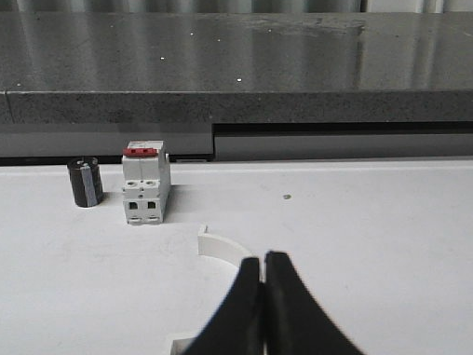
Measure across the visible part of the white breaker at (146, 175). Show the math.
Real size ≈ 8.1 cm
Edges: (146, 141), (146, 223)
Size in the image = 223 − 141 = 82 px
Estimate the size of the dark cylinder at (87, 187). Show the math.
Real size ≈ 5.1 cm
Edges: (81, 158), (91, 206)
Size in the image = √((91 − 81)² + (206 − 158)²) = 49 px
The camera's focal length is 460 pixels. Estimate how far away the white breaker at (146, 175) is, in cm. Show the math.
Distance from the camera = focal length × real size ÷ size in the image = 460 × 8.1 ÷ 82 = 45.4 cm
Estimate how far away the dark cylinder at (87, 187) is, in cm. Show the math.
Distance from the camera = focal length × real size ÷ size in the image = 460 × 5.1 ÷ 49 = 47.9 cm
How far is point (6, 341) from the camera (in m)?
0.329
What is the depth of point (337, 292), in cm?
37.4
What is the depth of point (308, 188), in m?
0.521
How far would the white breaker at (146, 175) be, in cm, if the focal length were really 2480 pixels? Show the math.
Distance from the camera = focal length × real size ÷ size in the image = 2480 × 8.1 ÷ 82 = 245.0 cm
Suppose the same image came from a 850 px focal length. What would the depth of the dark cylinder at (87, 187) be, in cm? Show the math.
Distance from the camera = focal length × real size ÷ size in the image = 850 × 5.1 ÷ 49 = 88.5 cm
